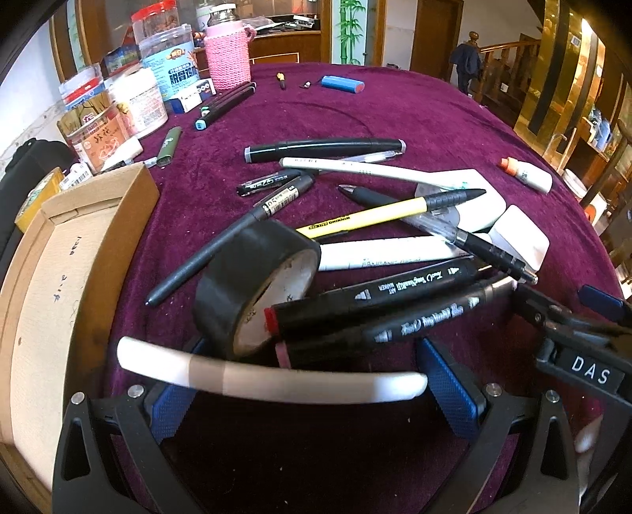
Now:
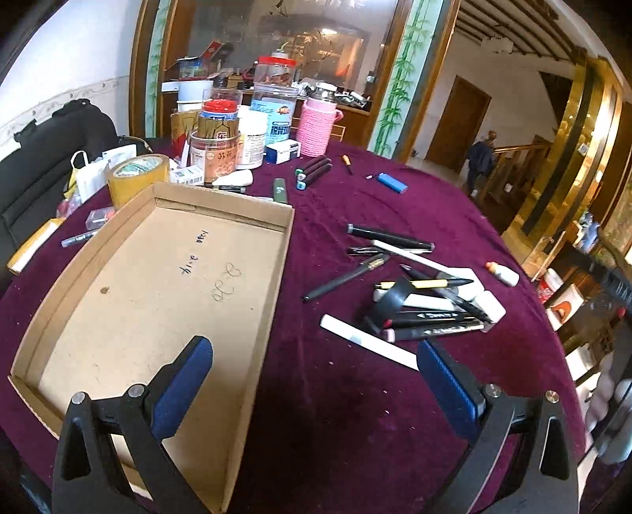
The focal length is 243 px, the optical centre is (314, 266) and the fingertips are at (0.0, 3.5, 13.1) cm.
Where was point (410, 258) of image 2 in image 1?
[356, 171]
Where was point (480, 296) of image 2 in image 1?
[503, 219]
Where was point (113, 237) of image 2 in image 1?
[19, 279]
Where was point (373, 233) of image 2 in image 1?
[284, 148]
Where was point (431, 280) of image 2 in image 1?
[399, 203]
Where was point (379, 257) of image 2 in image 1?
[290, 185]
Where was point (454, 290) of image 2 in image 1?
[448, 216]
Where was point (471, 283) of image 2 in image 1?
[482, 195]
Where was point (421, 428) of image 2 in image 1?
out of view
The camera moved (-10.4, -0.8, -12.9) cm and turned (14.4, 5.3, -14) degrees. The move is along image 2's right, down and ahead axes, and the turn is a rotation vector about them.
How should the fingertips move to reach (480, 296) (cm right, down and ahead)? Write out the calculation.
Same point in image 1: (503, 219)
Lens distortion: too large to triangulate
Depth by eye ≈ 27.0 cm
Right of the camera ≈ 22.3 cm
Down from the camera ≈ 4.1 cm
Offset = (right, down, depth) - fingertips = (22.3, 4.1, 27.0) - (0.0, 3.5, 13.1) = (22.3, 0.6, 13.9) cm
Between the fingers? no
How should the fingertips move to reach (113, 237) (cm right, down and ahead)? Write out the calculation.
Same point in image 1: (19, 279)
Lens distortion: too large to triangulate
Depth by eye ≈ 20.8 cm
Right of the camera ≈ -23.2 cm
Down from the camera ≈ -3.3 cm
Offset = (right, down, depth) - fingertips = (-23.2, -3.3, 20.8) - (0.0, 3.5, 13.1) = (-23.2, -6.8, 7.7) cm
Between the fingers? no
